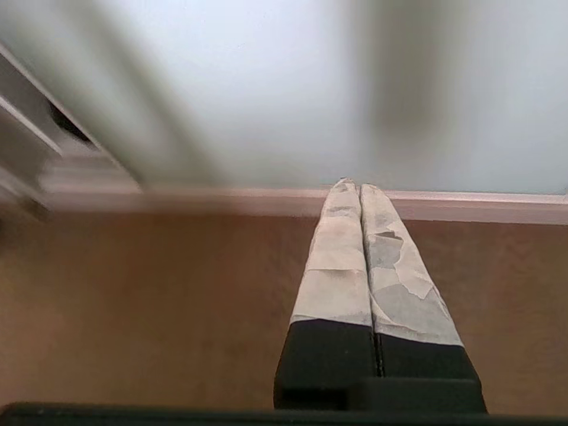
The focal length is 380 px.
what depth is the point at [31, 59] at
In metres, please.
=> 0.532 m.
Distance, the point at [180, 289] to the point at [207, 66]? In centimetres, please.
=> 46.8 cm.
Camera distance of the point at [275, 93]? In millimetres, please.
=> 523 mm.
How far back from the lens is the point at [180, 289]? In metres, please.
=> 0.794 m.
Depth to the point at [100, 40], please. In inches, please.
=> 19.1 in.
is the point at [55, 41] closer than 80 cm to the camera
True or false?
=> True.
